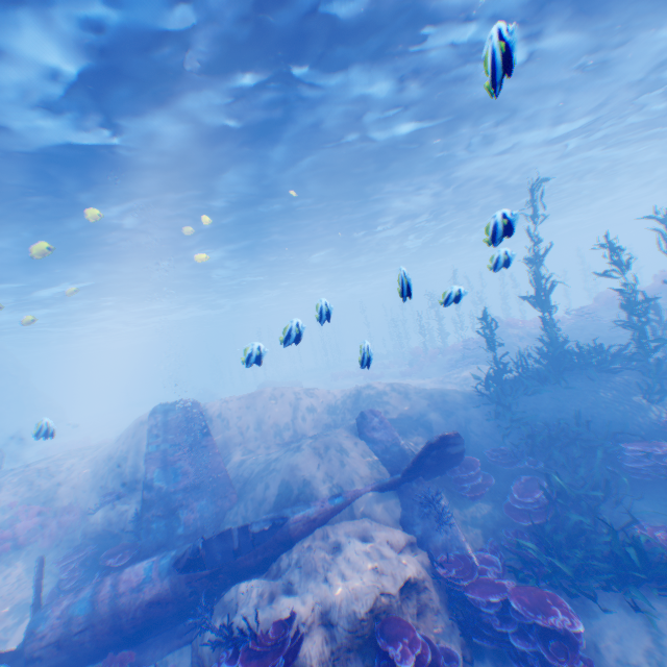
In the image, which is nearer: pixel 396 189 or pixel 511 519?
pixel 511 519

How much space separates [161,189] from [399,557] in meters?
15.7

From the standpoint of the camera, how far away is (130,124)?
33.5 ft

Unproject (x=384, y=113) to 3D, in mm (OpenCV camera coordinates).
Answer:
(1878, -8189, 12391)

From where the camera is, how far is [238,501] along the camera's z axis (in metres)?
9.69

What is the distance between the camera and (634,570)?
6434 mm

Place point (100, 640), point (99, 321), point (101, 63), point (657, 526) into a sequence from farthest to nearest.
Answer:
point (99, 321), point (101, 63), point (657, 526), point (100, 640)

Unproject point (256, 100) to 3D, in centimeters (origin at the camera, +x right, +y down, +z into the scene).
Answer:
(-238, -724, 1036)

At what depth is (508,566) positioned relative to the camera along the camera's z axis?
7.35 meters

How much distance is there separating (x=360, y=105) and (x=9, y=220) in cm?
1515

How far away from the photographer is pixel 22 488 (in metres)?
14.1

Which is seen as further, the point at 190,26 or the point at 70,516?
the point at 70,516

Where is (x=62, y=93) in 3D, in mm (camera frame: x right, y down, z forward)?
(-7015, -6207, 8617)

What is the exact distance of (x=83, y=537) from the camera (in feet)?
35.1

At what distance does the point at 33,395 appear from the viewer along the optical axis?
4141 centimetres

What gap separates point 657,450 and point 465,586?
612 centimetres

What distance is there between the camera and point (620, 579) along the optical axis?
670 centimetres

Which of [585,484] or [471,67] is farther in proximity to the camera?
[471,67]

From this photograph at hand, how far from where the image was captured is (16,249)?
16938mm

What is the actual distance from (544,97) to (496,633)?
1791 cm

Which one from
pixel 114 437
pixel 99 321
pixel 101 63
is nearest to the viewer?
pixel 101 63

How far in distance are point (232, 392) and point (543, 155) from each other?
41047 mm

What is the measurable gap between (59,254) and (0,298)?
414 inches
